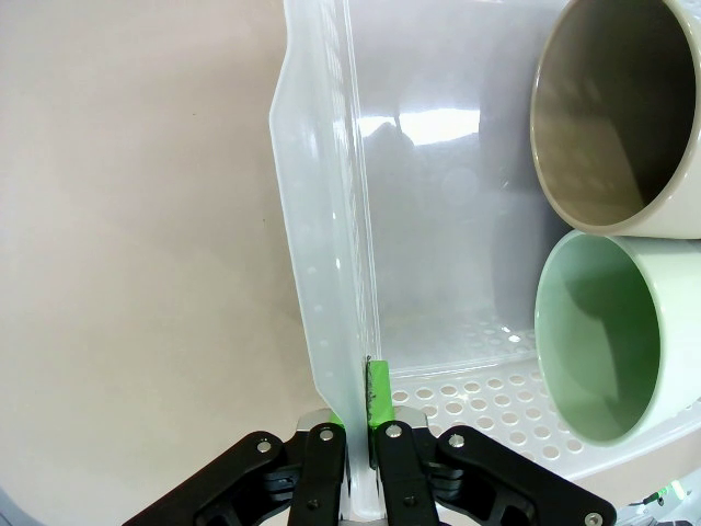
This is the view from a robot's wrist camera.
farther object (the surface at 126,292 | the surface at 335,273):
surface at 126,292
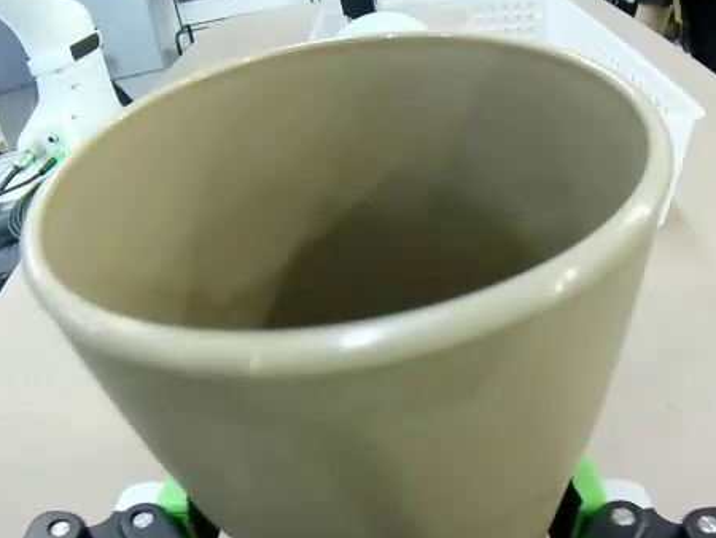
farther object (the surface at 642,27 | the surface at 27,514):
surface at 642,27
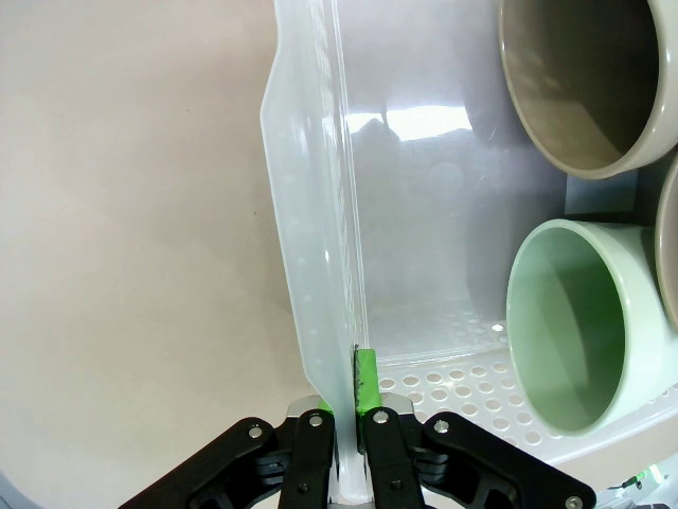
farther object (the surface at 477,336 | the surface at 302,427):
surface at 477,336
